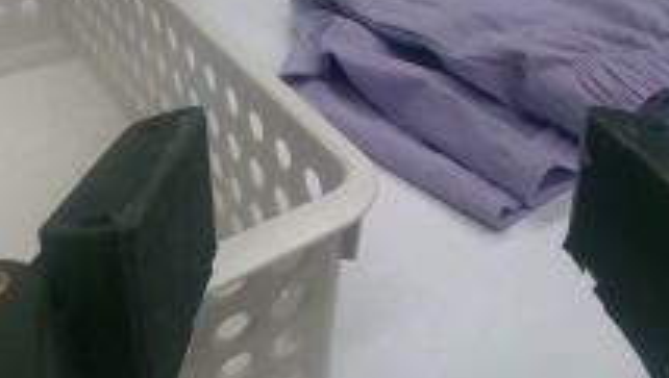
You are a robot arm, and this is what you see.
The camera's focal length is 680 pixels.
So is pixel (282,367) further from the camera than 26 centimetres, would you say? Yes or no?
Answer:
No
